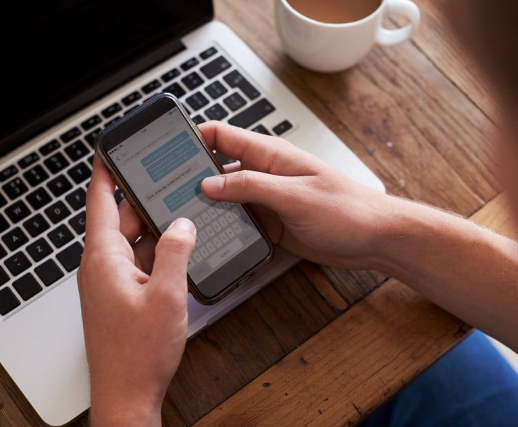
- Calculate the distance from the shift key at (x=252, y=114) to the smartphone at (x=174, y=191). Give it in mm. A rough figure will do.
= 115
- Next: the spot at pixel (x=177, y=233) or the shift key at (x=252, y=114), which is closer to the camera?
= spot at pixel (x=177, y=233)
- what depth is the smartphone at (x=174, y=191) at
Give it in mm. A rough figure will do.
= 599
